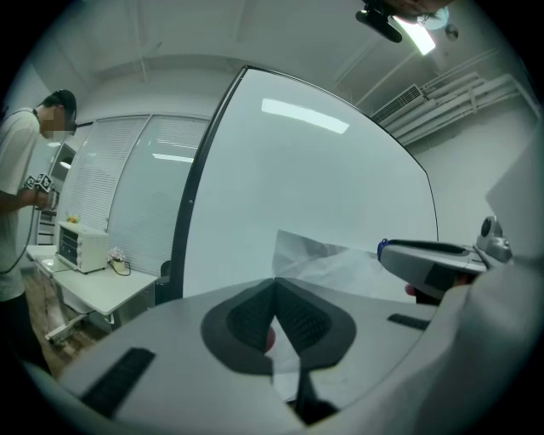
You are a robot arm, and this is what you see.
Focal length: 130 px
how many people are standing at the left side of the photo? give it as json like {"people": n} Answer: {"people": 1}
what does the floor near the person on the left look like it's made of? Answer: wood or wood-look planks
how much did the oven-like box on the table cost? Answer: i can't tell its price from a photo.
Is the whiteboard at <322, 170> further away from the camera than point <229, 208>? (Y/N) Answer: Y
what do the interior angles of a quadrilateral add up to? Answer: 360 degrees
